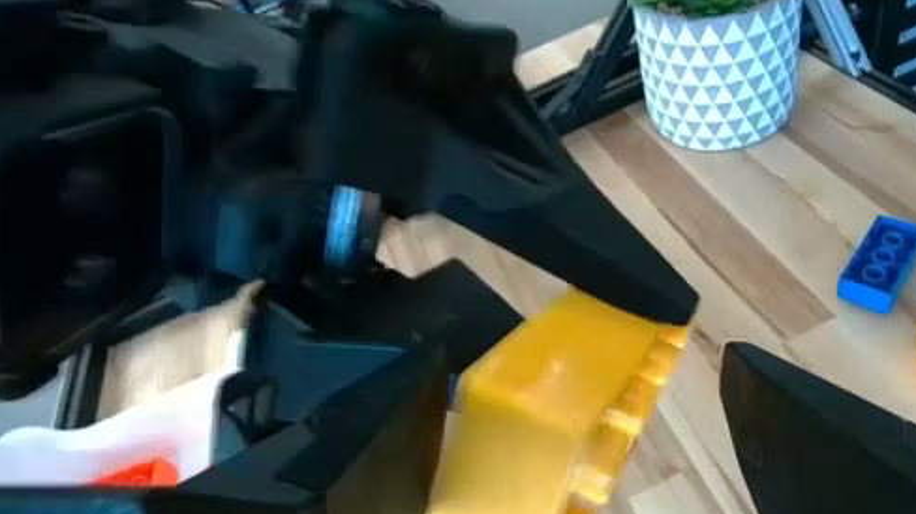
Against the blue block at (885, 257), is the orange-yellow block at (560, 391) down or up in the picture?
Down.
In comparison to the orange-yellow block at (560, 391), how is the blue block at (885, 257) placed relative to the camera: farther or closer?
Farther.
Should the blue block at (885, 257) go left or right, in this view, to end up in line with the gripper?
Left.
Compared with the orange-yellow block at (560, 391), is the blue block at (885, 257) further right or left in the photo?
Right.
